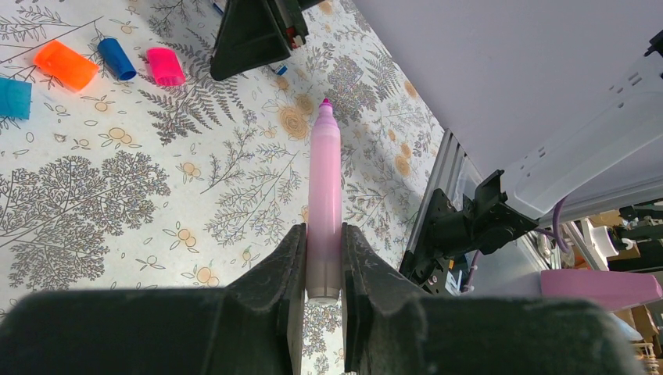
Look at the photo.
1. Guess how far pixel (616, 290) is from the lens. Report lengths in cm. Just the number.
70.6
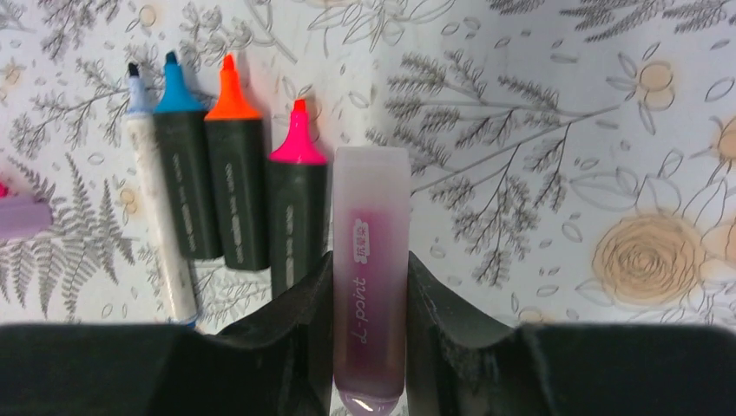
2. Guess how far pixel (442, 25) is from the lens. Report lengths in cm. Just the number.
15.1
